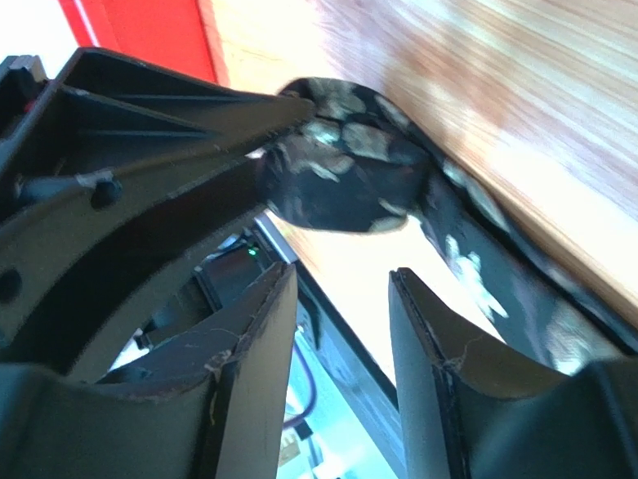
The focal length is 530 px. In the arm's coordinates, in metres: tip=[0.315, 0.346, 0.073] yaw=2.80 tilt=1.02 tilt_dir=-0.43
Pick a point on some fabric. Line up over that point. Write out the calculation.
Fabric: pixel (358, 172)
Spot straight below the gripper: (494, 191)
Error right in the image ≈ -0.029 m
Error up in the image ≈ 0.002 m
Image right, in the arm's axes = (cos(yaw), sin(yaw)) = (cos(2.80), sin(2.80)) = (-0.942, 0.335)
Image up, in the arm's axes = (-sin(yaw), cos(yaw)) = (-0.335, -0.942)
Move = error right × image right + error up × image up = -0.029 × (-0.942, 0.335) + 0.002 × (-0.335, -0.942) = (0.027, -0.012) m
Goal = tip + move = (0.315, 0.346) + (0.027, -0.012) = (0.342, 0.334) m
Length of the move = √(0.027² + (-0.012)²) = 0.030 m
Lined up already (within 0.02 m)? 0.030 ≥ 0.02, so no
